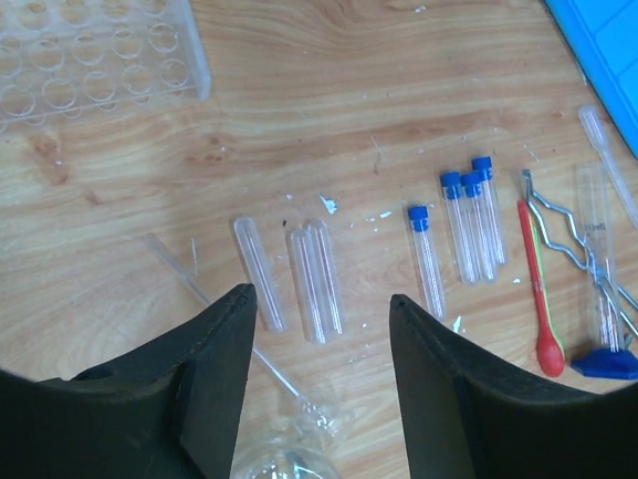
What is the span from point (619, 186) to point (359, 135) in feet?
0.807

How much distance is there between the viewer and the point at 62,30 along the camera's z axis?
0.239 meters

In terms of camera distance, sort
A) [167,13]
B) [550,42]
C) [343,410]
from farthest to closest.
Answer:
[550,42] > [343,410] > [167,13]

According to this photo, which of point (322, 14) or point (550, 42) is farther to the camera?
point (550, 42)

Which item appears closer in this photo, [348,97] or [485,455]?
[485,455]

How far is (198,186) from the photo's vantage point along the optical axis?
0.267 meters

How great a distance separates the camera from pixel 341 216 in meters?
0.295

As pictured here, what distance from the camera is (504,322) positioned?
0.337 m

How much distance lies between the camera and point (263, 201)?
27.9 centimetres

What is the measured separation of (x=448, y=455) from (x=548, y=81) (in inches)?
14.06

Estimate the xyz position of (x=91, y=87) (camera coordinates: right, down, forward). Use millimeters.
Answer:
(-127, -84, 240)

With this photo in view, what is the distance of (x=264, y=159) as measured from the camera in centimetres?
27.9

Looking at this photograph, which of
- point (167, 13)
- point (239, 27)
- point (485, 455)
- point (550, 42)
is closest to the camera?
point (485, 455)

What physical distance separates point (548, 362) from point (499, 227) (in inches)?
4.62

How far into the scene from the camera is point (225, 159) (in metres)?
0.272

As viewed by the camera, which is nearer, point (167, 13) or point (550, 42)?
point (167, 13)

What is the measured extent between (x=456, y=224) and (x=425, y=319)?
8.77 inches

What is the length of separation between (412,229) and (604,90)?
0.703 feet

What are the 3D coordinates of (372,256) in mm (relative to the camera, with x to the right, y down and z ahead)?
(37, 12, 302)

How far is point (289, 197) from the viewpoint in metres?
0.284

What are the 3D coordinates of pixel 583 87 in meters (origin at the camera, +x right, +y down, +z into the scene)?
(0.223, -0.128, 0.359)

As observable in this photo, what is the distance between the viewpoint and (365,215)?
30.1cm

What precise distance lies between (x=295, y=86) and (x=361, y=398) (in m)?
0.217
